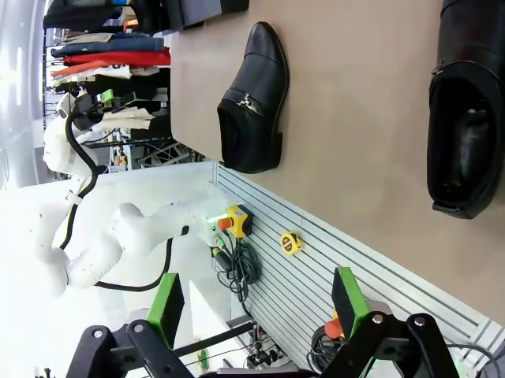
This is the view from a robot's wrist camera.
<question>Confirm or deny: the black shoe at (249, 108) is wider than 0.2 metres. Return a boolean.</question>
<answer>false</answer>
